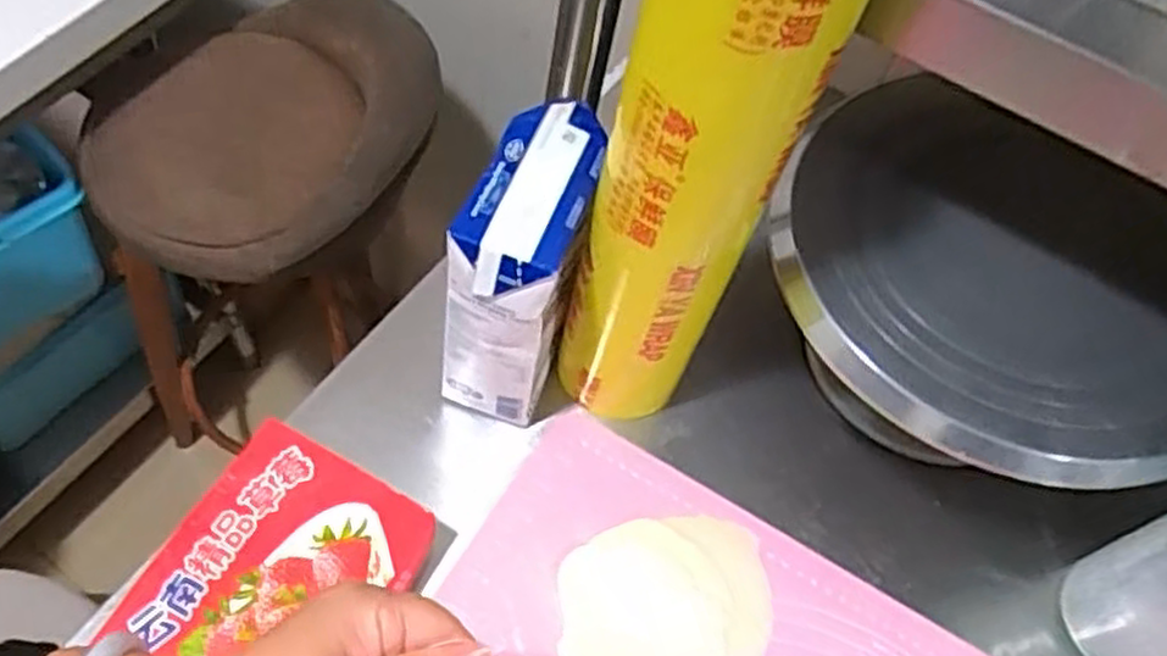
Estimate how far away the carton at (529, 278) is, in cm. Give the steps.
Opposite edges: (559, 100), (478, 414)
Physical span: about 20.3 cm
Span in the image = sqrt((559 - 478)^2 + (414 - 100)^2) = 324 px
Focal length: about 900 px
Distance = focal length * physical span / span in the image = 900 * 20.3 / 324 = 56.4 cm
